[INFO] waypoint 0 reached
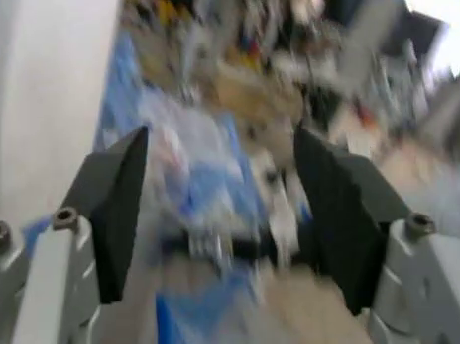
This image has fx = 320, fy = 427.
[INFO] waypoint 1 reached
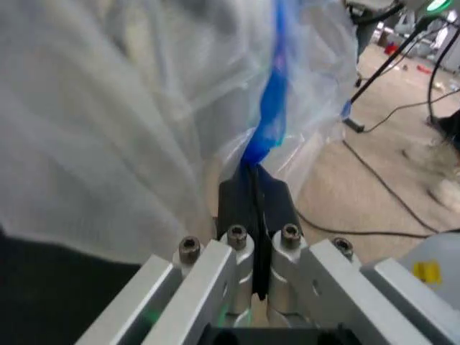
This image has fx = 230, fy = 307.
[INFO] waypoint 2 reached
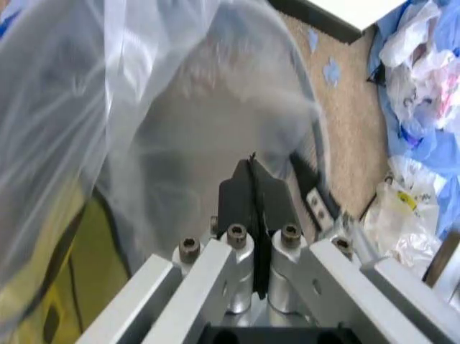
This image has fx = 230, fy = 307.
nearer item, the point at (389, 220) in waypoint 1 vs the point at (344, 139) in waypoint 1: the point at (389, 220) in waypoint 1
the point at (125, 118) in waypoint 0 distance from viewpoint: 94.7 cm
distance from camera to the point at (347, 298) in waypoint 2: 6.3 cm
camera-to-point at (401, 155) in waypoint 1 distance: 118.6 cm
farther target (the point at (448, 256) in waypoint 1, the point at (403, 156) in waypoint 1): the point at (403, 156) in waypoint 1
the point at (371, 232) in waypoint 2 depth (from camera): 71.5 cm
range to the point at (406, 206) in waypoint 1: 87.2 cm
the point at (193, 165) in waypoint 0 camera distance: 111.3 cm
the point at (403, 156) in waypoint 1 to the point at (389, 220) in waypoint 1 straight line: 55.8 cm
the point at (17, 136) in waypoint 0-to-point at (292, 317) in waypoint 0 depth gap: 50.7 cm
